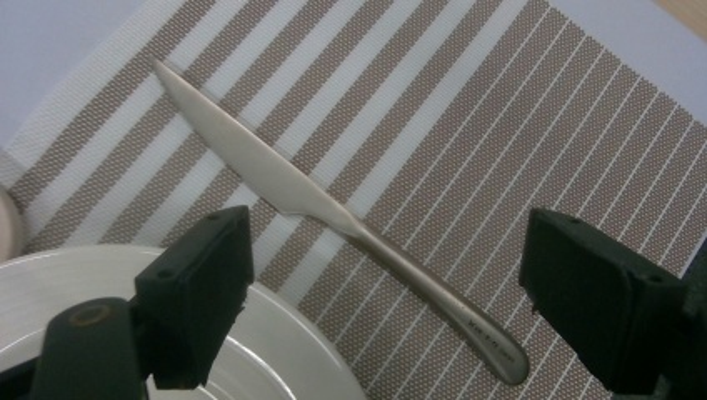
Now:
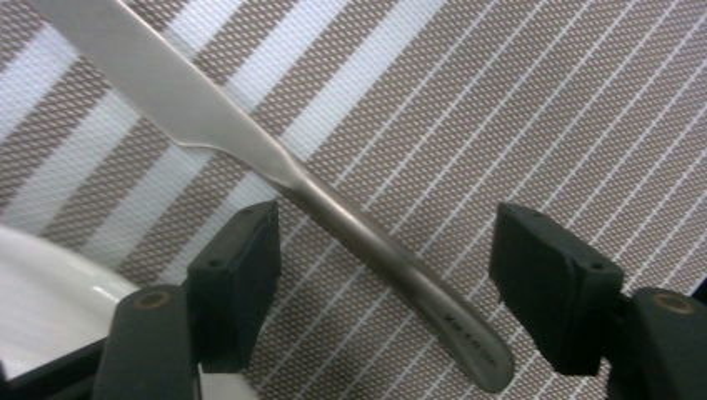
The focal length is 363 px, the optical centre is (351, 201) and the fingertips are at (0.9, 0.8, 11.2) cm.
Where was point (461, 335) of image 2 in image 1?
[482, 337]
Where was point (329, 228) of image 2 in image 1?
[380, 263]
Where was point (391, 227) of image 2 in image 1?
[423, 260]
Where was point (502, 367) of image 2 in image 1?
[518, 363]
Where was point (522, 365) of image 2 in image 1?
[536, 365]
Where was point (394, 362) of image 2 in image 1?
[435, 363]
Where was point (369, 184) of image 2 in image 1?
[405, 231]
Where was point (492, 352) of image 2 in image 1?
[508, 350]
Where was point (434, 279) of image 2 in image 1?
[457, 296]
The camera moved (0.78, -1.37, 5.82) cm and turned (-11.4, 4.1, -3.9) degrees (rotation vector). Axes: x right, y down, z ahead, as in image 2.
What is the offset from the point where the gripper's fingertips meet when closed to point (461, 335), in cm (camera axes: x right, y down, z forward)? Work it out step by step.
In image 1: (482, 337)
Lens distortion: small
Without the rotation = (482, 337) rotated by (11.4, -4.1, 3.9) degrees = (441, 264)
Parallax in y = 264 - 335 = -71 px
Pixels from centre = 264 - 201 = 63 px
Depth = (focal length × move down - pixels from centre × move ahead) / parallax = (363 × (-1.37) - 63 × 5.82) / (-71) = (-497.31 - 366.66) / (-71) = -863.97 / (-71) = 12.2 cm
Right of the camera = (x - centre x) × depth / focal length = (461 - 351) × 12.2 / 363 = 3.7 cm
Down from the camera = (y - centre y) × depth / focal length = (335 - 201) × 12.2 / 363 = 4.5 cm
From the fingertips = (right, down, depth) - fingertips = (3.7, 4.5, 12.2) - (0.9, 0.8, 11.2) = (2.8, 3.7, 1.0) cm
Would the fingertips close on that exact spot? no
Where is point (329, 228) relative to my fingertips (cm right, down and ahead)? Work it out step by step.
In image 1: (380, 263)
Lens distortion: small
Without the rotation = (380, 263) rotated by (11.4, -4.1, 3.9) degrees = (352, 191)
Parallax in y = 191 - 228 = -37 px
Pixels from centre = 191 - 201 = -10 px
Depth = (focal length × move down - pixels from centre × move ahead) / parallax = (363 × (-1.37) - (-10) × 5.82) / (-37) = (-497.31 - (-58.2)) / (-37) = -439.11 / (-37) = 11.9 cm
Right of the camera = (x - centre x) × depth / focal length = (329 - 351) × 11.9 / 363 = -0.7 cm
Down from the camera = (y - centre y) × depth / focal length = (228 - 201) × 11.9 / 363 = 0.9 cm
From the fingertips = (right, down, depth) - fingertips = (-0.7, 0.9, 11.9) - (0.9, 0.8, 11.2) = (-1.6, 0.1, 0.7) cm
Would the fingertips close on that exact spot? maybe
